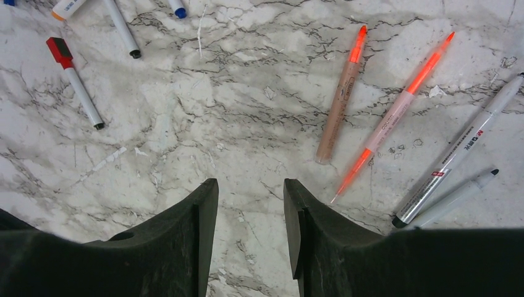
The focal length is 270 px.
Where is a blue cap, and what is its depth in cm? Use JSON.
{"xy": [180, 13], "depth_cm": 23.2}
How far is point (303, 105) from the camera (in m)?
0.22
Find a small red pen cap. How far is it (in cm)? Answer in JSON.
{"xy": [55, 43], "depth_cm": 27.6}
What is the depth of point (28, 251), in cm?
3.3
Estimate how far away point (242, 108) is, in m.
0.24
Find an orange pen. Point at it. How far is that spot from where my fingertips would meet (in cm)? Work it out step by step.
Where the fingertips would meet: pixel (251, 183), depth ≈ 14.9 cm
Orange pen: pixel (390, 120), depth ≈ 19.6 cm
Forward = object depth − fingertip depth = 19.6 − 14.9 = 4.7 cm
Right of the fingertips ≈ 10.0 cm
Down from the fingertips ≈ -4.0 cm
Straight-line distance = √(forward² + right² + down²) = √(4.7² + 10.0² + (-4.0)²) = 11.8 cm
